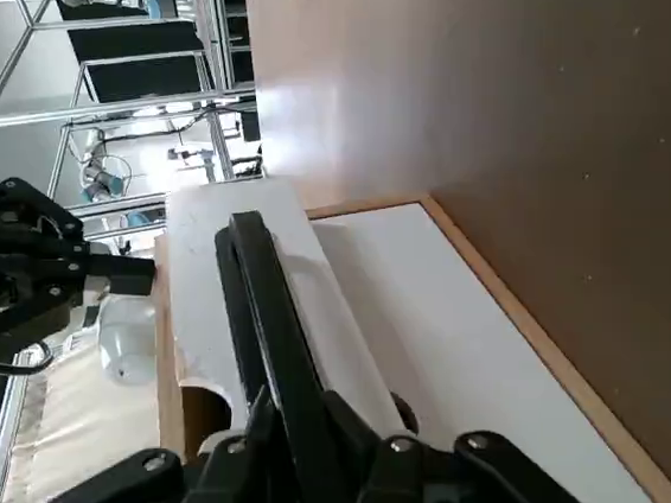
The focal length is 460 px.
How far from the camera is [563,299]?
23.9 centimetres

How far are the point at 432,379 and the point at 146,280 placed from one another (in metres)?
0.191

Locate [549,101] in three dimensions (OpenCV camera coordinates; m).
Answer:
(0.104, -0.073, 0.220)

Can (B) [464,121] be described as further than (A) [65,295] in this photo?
Yes

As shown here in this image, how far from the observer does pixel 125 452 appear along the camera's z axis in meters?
1.418

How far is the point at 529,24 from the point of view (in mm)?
221

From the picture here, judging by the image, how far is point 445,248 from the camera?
31.2 centimetres

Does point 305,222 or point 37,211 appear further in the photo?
point 37,211

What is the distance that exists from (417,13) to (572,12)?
5.92 inches

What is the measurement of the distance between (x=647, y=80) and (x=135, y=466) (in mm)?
208

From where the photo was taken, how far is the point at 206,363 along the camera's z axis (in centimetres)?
19.0

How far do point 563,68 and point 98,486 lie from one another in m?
0.231

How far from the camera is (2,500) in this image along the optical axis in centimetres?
131.5

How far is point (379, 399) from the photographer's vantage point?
0.175 m

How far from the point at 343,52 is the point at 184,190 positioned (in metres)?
0.287

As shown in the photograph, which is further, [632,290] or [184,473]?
[632,290]

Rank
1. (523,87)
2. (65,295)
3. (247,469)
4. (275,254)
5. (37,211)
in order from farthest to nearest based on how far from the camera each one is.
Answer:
(37,211) > (65,295) > (523,87) > (275,254) > (247,469)

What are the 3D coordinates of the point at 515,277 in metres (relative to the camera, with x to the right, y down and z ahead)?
(0.108, 0.015, 0.276)

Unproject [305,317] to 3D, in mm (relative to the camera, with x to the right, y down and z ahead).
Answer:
(-14, 29, 206)

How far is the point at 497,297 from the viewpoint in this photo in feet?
0.912

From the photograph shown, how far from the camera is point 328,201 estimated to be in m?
0.692

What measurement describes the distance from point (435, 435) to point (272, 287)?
0.107 meters

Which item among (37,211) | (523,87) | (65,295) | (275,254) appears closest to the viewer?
(275,254)
